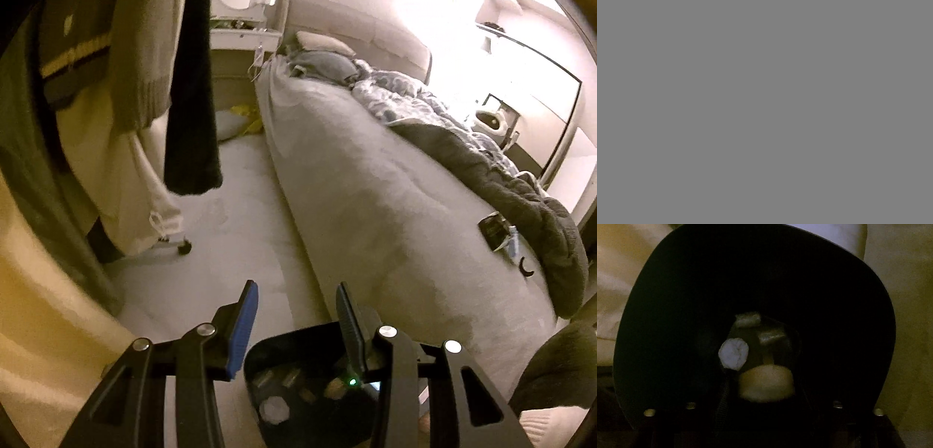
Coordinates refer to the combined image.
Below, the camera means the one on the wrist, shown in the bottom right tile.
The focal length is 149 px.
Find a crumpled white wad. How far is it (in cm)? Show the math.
Position in the image: (733, 354)
Edge pixels: (730, 368), (736, 338)
Span in pixels = √((736 − 730)² + (368 − 338)²) = 31 px
True span ≈ 7.5 cm
Distance from the camera = focal length × true span ÷ span in pixels = 149 × 7.5 ÷ 31 = 36.0 cm
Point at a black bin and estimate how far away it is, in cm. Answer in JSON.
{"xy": [672, 295], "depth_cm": 14.8}
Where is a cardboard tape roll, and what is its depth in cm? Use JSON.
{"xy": [766, 383], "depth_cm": 10.8}
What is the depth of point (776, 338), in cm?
33.1
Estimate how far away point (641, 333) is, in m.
0.122
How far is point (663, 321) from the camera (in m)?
0.152
